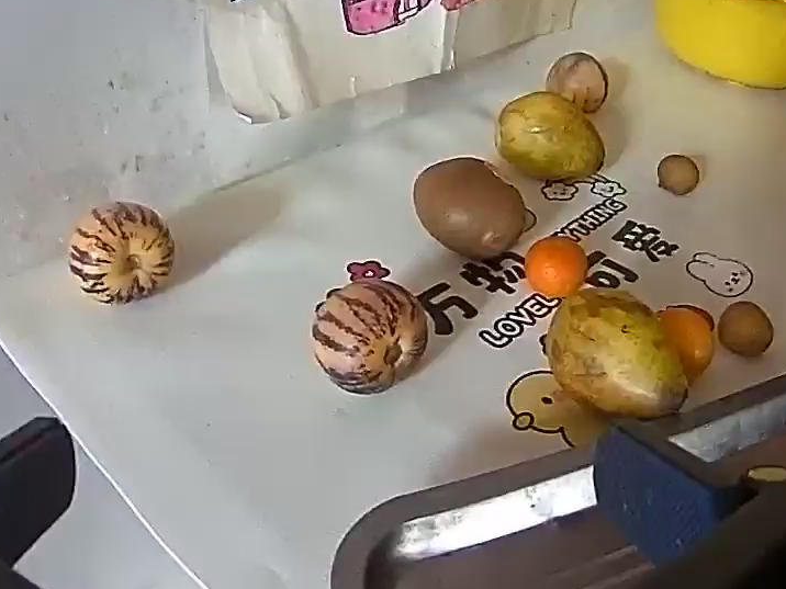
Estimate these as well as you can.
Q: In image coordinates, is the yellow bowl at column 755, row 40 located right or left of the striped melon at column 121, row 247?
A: right
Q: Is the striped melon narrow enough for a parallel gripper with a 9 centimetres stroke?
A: yep
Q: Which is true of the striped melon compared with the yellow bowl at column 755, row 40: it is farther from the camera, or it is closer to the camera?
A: closer
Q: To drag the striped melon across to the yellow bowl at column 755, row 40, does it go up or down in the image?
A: up
